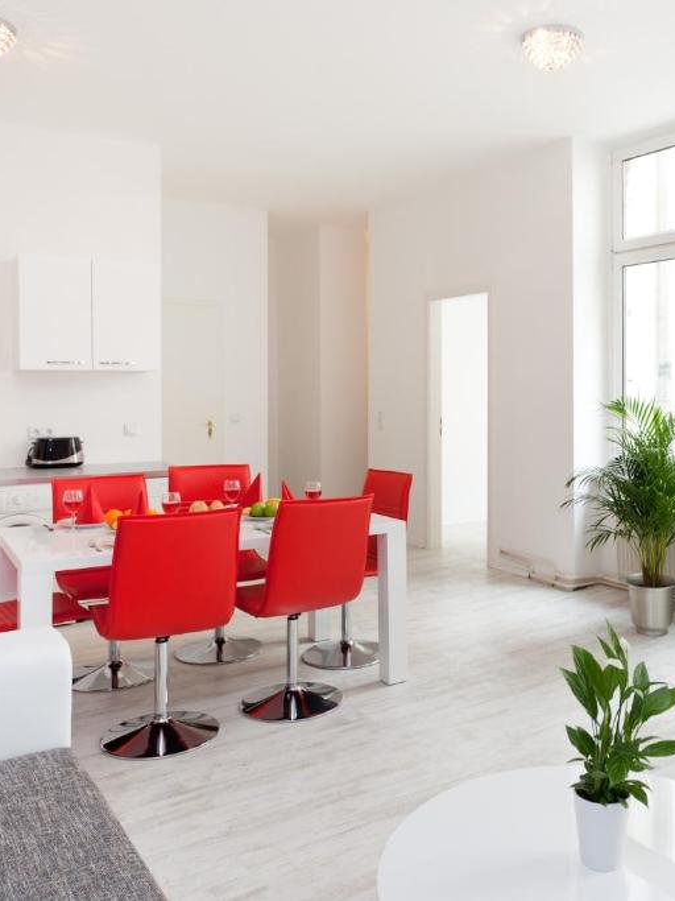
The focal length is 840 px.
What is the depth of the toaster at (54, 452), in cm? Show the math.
Opposite edges: (26, 456), (84, 455)
Actual size: about 35.9 cm
Size in pixels = sqrt((84 - 26)^2 + (456 - 455)^2) = 58 px
Distance = focal length * actual size / size in pixels = 840 * 35.9 / 58 = 519.9 cm
